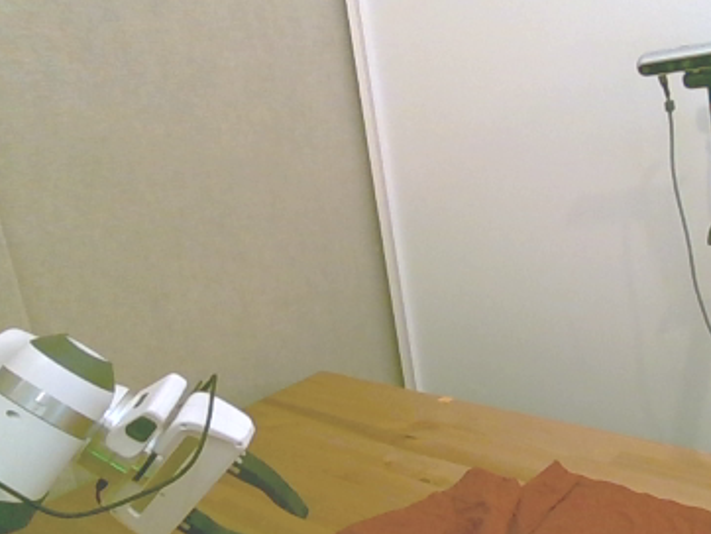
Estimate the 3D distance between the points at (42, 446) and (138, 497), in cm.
18.4
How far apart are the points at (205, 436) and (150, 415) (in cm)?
5.7
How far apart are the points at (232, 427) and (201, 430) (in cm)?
3.0
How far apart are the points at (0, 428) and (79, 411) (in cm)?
6.0
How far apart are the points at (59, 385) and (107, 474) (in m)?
0.145
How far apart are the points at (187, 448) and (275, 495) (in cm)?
10.2
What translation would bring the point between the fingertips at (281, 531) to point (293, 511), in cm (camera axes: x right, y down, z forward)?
1.9, -3.1, -3.2
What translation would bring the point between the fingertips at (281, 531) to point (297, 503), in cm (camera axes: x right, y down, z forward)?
2.1, -3.7, -2.4
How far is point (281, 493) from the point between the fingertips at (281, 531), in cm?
6.0
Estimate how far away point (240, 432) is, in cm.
75.9
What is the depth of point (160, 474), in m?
0.792
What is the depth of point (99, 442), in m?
0.746
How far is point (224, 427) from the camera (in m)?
0.753
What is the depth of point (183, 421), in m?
0.741
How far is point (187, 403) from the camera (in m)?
0.757
